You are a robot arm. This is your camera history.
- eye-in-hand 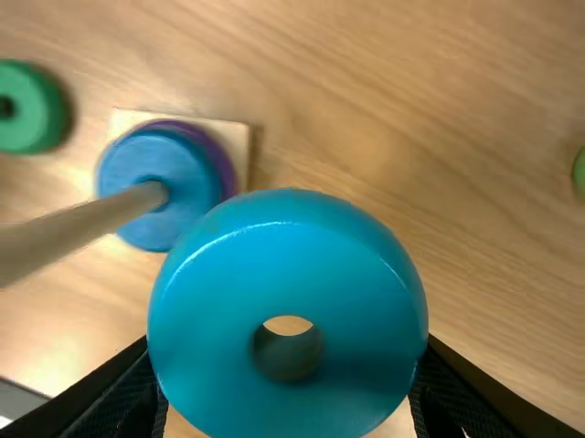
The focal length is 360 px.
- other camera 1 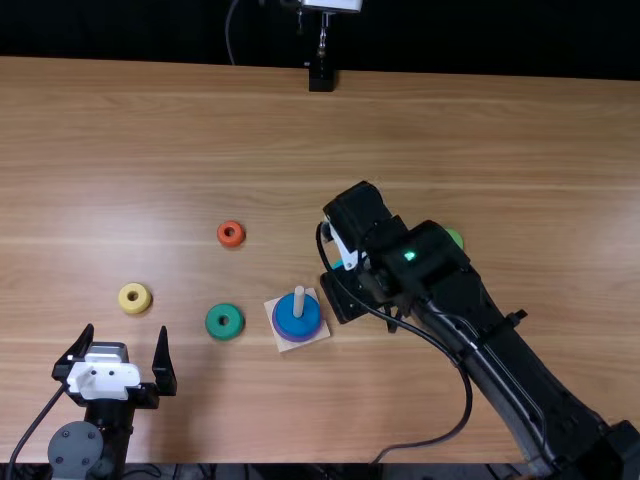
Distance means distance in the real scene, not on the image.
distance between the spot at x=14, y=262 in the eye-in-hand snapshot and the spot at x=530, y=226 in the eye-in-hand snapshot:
286 mm
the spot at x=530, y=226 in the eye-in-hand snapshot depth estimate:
245 mm
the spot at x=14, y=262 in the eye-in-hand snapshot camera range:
92 mm
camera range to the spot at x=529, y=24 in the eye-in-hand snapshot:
216 mm
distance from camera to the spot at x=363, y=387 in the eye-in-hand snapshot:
77 mm
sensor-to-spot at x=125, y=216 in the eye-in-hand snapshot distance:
146 mm
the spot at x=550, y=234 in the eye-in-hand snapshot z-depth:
246 mm
